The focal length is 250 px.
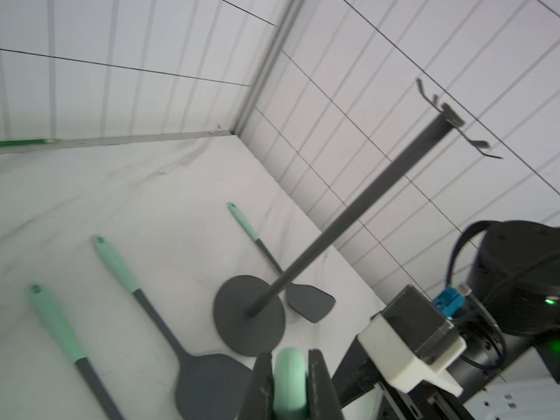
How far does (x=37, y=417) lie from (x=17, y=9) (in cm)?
45.8

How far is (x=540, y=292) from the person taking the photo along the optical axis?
157mm

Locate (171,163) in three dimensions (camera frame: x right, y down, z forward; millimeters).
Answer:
(-240, -95, 580)

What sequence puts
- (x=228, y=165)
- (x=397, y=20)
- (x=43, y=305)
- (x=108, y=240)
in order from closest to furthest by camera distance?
(x=43, y=305) < (x=108, y=240) < (x=397, y=20) < (x=228, y=165)

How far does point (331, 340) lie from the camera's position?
0.518m

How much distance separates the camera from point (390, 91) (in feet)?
1.878

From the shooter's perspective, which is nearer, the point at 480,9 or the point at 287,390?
the point at 287,390

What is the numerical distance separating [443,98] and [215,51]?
0.519 metres

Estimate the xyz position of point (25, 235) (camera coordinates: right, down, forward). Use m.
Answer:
(-0.338, 0.032, 0.352)

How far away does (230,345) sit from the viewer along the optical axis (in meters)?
0.405

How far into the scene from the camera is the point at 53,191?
406 mm

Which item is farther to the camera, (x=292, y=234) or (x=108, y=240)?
(x=292, y=234)

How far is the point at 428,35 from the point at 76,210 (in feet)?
2.313

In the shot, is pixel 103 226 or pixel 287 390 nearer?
pixel 287 390

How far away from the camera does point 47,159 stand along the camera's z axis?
17.02 inches

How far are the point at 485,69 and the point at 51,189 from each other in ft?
2.548

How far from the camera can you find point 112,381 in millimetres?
306

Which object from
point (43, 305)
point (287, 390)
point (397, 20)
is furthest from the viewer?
point (397, 20)

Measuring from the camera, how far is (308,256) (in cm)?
35.0

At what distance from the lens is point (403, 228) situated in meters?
0.629

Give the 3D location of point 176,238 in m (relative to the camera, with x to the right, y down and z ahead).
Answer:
(-0.188, 0.051, 0.471)

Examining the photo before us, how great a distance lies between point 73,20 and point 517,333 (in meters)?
0.641

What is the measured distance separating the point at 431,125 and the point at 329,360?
432 mm
